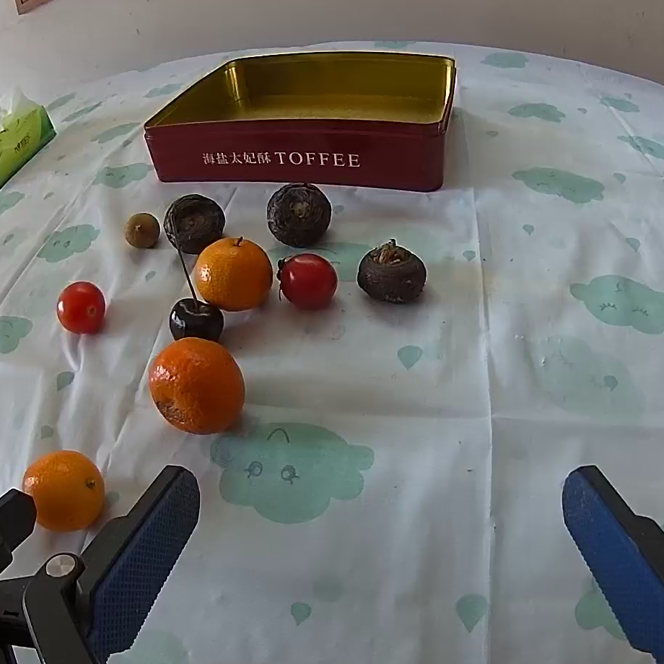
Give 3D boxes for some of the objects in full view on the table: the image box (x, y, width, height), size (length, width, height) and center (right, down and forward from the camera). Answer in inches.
orange fruit: [149, 337, 96, 97]; [1.5, 1.2, 1.4]; [-2.2, 1.1, 7.1] in
orange fruit: [193, 237, 80, 74]; [1.4, 1.2, 1.3]; [-1.9, -1.0, 8.8] in
red cherry tomato: [278, 253, 60, 57]; [1.1, 0.7, 0.9]; [-0.4, -0.9, 8.8] in
dark brown water chestnut: [357, 239, 70, 65]; [1.3, 1.0, 0.9]; [1.2, -1.1, 8.7] in

